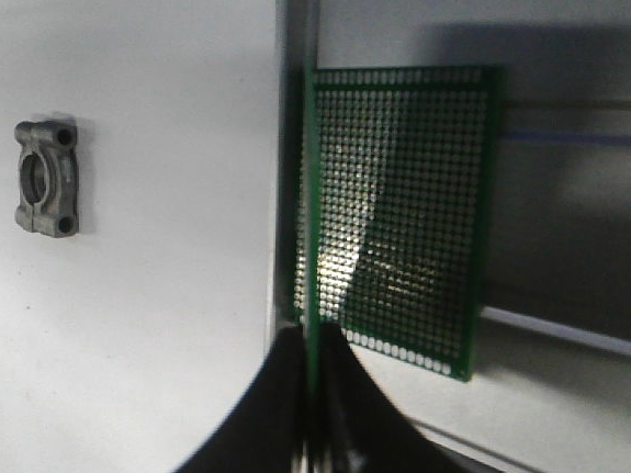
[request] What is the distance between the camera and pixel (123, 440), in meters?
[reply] roughly 0.25 m
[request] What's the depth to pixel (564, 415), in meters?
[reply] roughly 0.13 m
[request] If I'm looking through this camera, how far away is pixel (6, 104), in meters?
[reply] roughly 0.28 m
